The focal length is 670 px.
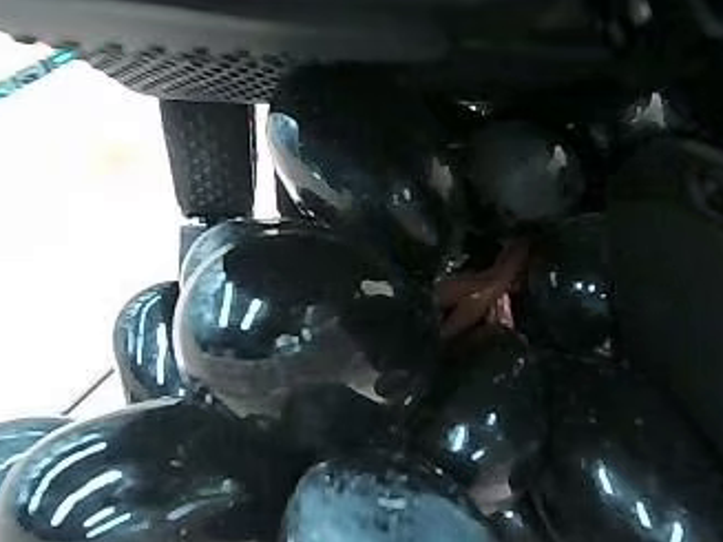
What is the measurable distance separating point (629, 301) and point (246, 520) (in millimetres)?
50

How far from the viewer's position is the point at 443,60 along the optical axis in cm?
6.9

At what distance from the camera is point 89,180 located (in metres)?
0.336

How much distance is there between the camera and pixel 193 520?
0.065 meters

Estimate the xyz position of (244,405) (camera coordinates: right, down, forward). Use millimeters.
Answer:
(-12, 14, 67)

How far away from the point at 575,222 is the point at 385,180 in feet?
0.097

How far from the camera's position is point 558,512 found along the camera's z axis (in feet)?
0.250

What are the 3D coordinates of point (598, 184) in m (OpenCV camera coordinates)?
(0.029, -0.011, 0.083)

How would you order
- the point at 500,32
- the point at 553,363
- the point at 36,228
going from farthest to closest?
the point at 36,228 > the point at 553,363 > the point at 500,32

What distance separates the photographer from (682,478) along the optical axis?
0.235 feet

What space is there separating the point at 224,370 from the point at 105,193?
0.934 ft

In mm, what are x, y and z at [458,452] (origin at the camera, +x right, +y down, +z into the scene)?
(11, 20, 72)

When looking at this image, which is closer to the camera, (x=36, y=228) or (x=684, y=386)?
(x=684, y=386)

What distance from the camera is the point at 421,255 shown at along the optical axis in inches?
2.87

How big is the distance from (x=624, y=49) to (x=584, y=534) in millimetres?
51

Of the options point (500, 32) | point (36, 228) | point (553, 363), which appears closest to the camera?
point (500, 32)

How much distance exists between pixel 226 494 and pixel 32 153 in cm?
29.9

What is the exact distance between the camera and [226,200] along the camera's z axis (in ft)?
0.396

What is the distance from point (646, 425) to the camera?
0.075 meters

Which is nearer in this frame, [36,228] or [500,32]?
[500,32]

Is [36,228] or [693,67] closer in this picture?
[693,67]

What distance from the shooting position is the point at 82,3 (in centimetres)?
5.4
